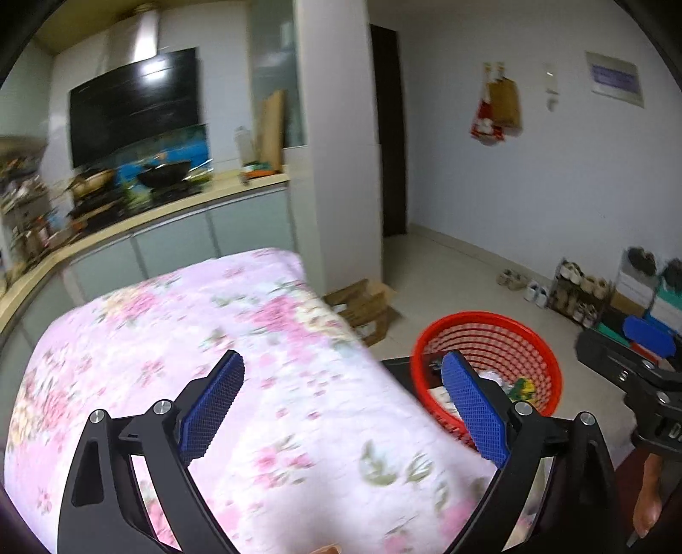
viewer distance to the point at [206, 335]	32.5 cm
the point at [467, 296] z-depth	151.4 cm
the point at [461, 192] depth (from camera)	189.5 cm
